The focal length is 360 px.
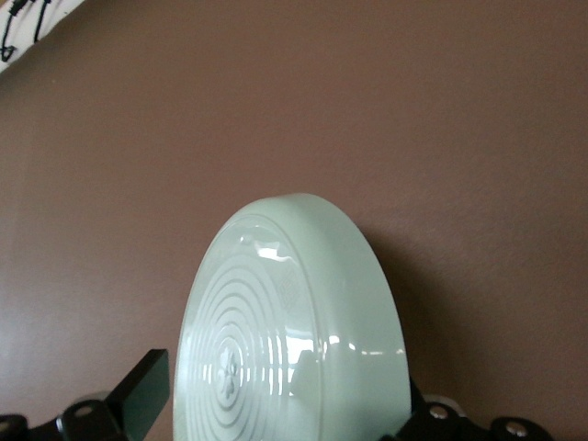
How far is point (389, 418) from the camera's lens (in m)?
0.10

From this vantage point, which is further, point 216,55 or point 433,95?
point 216,55

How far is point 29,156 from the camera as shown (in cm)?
48.3

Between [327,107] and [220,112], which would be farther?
[220,112]

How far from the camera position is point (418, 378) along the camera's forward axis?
169mm

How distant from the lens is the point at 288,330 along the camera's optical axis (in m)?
0.13

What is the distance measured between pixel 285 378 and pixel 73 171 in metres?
0.40

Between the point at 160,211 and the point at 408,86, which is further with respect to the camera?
the point at 160,211

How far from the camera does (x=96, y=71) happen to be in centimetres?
43.9

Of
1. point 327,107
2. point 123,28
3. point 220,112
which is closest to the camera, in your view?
point 327,107

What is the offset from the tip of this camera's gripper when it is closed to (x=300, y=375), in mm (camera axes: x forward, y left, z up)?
(-49, -12, 13)

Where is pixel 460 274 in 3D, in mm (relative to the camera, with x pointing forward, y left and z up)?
(172, -79, -24)

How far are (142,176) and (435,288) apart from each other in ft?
0.90

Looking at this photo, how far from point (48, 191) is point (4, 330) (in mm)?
165

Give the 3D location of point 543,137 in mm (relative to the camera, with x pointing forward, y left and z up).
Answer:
(168, -118, 42)

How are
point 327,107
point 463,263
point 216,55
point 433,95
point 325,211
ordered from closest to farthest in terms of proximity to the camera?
point 325,211 → point 463,263 → point 433,95 → point 327,107 → point 216,55

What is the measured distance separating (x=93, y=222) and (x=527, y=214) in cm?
36.8

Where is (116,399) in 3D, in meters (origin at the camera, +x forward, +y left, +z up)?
(0.114, 0.058, -0.056)

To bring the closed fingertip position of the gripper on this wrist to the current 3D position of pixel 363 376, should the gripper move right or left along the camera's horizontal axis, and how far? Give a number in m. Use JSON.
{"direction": "right", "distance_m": 0.030}

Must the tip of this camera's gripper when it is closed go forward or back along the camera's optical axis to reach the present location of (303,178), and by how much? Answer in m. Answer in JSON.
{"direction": "forward", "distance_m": 0.071}

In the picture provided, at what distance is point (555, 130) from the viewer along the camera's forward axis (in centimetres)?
16.7

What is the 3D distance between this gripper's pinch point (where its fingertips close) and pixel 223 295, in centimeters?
3.8

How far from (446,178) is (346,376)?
0.12 m

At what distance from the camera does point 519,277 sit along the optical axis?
0.16 meters

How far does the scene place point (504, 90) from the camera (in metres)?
0.18

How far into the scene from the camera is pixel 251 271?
15.5 cm

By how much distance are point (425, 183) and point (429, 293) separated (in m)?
0.06
